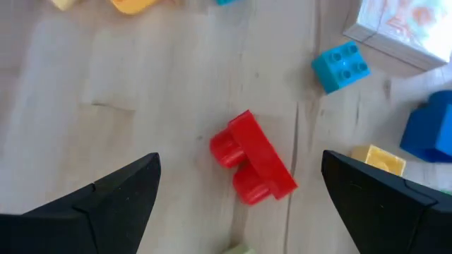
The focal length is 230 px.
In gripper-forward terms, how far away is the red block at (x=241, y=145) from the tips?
1.8 in in the pointing direction.
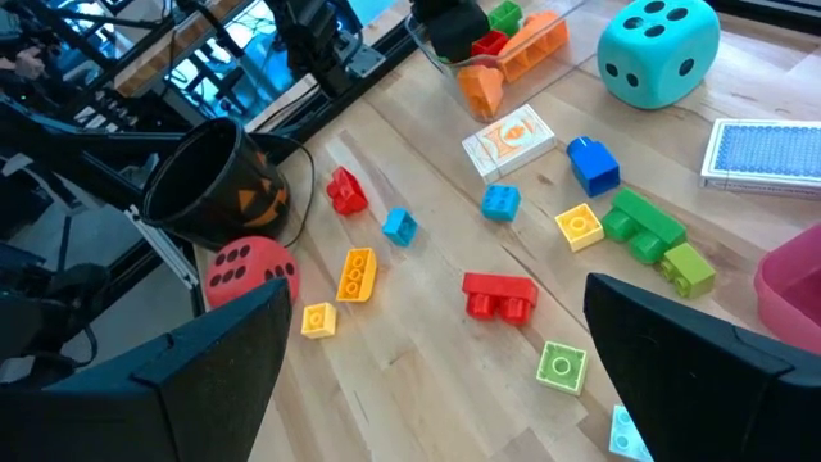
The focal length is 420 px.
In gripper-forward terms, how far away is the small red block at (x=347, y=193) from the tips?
16.9 in in the pointing direction.
